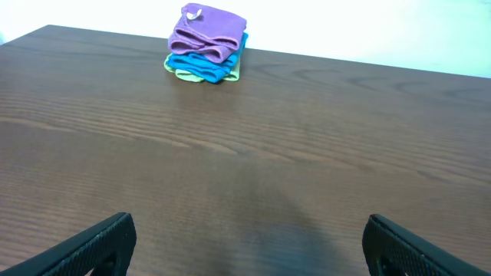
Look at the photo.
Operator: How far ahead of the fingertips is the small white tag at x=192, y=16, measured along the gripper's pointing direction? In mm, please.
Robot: approx. 383 mm
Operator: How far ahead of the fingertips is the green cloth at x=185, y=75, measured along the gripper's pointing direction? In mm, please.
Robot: approx. 381 mm
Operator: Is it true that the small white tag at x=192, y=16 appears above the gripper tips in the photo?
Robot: yes
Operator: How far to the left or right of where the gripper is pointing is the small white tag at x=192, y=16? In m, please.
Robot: 0.091 m left
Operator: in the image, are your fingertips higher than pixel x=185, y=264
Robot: yes
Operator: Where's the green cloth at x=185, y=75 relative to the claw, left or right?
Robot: left
